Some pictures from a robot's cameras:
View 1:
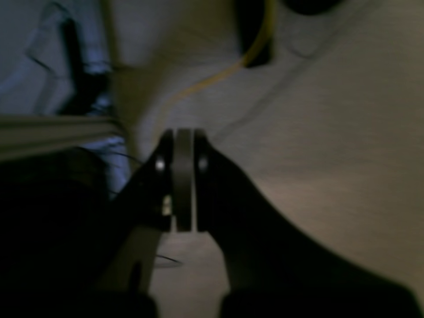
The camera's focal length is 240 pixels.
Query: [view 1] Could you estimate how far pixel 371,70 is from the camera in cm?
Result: 78.3 centimetres from the camera.
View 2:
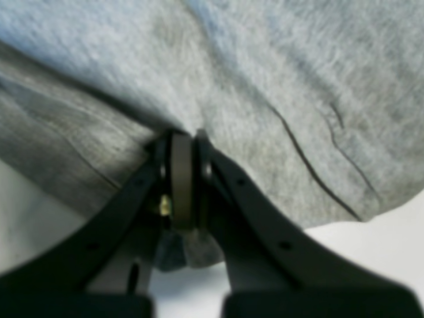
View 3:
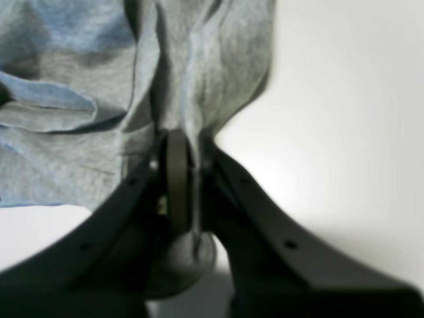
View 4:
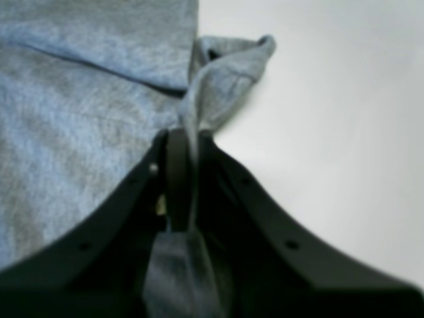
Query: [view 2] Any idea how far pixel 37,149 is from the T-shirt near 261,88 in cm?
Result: I'd say 11.3 centimetres.
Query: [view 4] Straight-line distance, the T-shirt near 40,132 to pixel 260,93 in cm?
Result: Just about 12.3 centimetres.
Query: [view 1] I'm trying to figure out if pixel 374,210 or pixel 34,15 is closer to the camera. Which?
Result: Pixel 34,15 is in front.
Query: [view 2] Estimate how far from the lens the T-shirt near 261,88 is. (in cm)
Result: Looks like 12.8 centimetres.
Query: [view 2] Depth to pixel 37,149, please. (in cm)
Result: 10.5 centimetres.
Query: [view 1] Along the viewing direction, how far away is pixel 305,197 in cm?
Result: Its depth is about 84.4 centimetres.
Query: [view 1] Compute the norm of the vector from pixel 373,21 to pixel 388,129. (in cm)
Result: It comes to 32.6 centimetres.
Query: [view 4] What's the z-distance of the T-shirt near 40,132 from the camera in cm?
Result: It's 12.3 centimetres away.
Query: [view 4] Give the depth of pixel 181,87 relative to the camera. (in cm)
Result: 12.2 centimetres, roughly.
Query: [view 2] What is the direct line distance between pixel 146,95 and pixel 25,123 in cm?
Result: Roughly 5.9 centimetres in a straight line.
